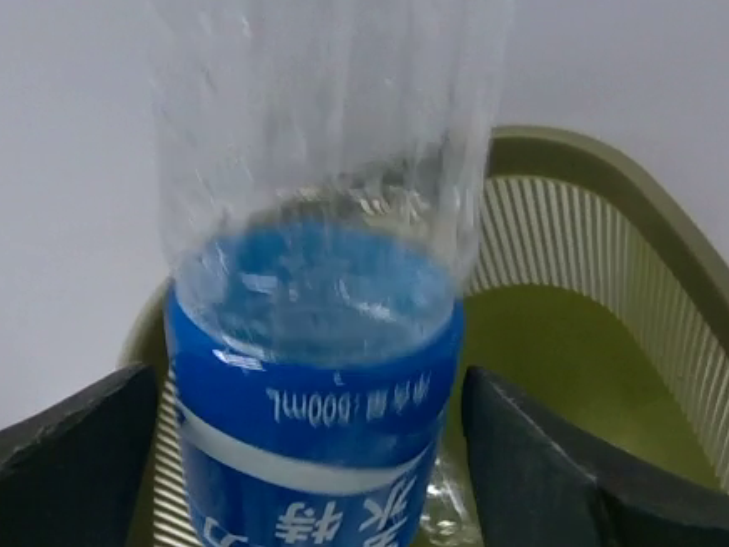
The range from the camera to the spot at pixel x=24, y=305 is 0.502 m.
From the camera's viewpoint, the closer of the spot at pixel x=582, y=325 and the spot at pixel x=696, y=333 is the spot at pixel x=696, y=333.
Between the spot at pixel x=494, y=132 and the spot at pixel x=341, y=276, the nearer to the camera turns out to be the spot at pixel x=341, y=276.
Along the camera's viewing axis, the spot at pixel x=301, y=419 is 0.125 m out.
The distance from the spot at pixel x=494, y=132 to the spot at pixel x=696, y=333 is 0.122 m.
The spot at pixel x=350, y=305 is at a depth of 0.133 m.
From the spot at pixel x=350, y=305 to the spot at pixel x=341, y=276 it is 0.008 m.
